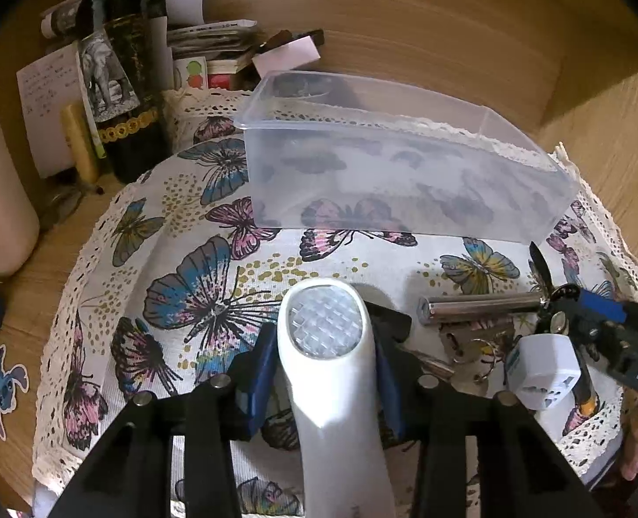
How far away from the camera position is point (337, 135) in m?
0.123

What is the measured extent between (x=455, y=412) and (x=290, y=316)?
7.0 cm

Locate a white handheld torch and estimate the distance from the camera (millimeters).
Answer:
[329, 373], 89 millimeters

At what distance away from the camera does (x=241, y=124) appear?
11.4 cm

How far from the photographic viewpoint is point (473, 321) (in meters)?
0.141

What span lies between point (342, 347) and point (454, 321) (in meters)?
0.082

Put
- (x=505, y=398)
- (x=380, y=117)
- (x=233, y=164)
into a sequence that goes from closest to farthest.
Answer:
(x=505, y=398) < (x=233, y=164) < (x=380, y=117)

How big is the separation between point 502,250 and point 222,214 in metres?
0.218

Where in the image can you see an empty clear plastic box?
(394,171)

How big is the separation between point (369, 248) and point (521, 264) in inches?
5.34

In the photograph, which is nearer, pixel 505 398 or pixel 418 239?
pixel 505 398

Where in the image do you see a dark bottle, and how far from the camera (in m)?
(127,109), 0.161 m

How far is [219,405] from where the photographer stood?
0.066 metres

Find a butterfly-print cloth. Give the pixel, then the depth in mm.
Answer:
(171, 285), 136 mm

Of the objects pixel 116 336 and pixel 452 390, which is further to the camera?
pixel 116 336

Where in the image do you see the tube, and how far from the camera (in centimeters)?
(478, 308), 14.0 centimeters

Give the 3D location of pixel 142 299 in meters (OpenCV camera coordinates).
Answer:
(-0.098, 0.022, 0.126)

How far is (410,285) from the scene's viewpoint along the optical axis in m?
0.154

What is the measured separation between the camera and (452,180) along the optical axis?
0.477ft

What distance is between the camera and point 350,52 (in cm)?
29.0

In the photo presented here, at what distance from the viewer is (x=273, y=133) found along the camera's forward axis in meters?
0.120

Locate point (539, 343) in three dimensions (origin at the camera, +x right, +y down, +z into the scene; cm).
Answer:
(11.7, 4.5, 10.2)
